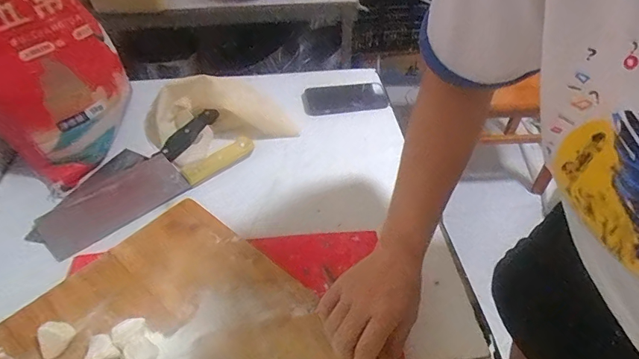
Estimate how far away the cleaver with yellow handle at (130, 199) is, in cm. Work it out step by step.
Opposite edges: (48, 250), (248, 138)
Actual size ~ 32.6 cm
Apparent size = sqrt((248 - 48)**2 + (250 - 138)**2) = 229 px
Focal length ~ 420 px
Distance = focal length * actual size / apparent size = 420 * 32.6 / 229 = 59.8 cm
